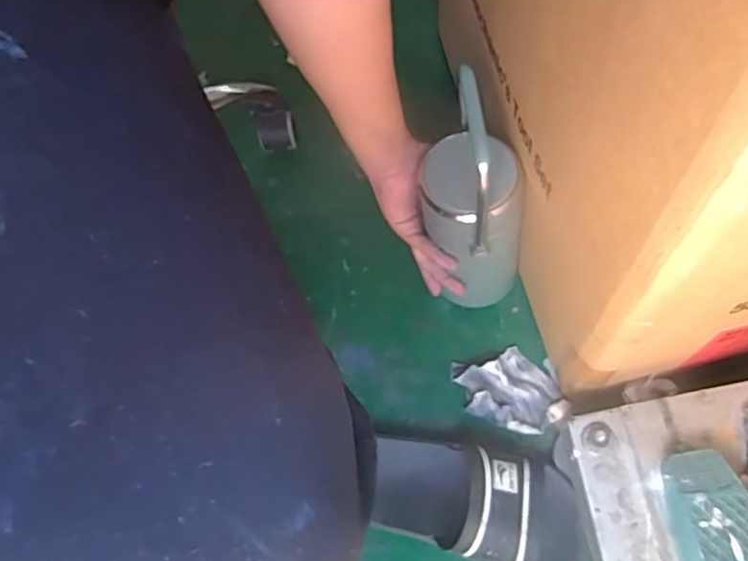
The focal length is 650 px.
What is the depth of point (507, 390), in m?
0.69
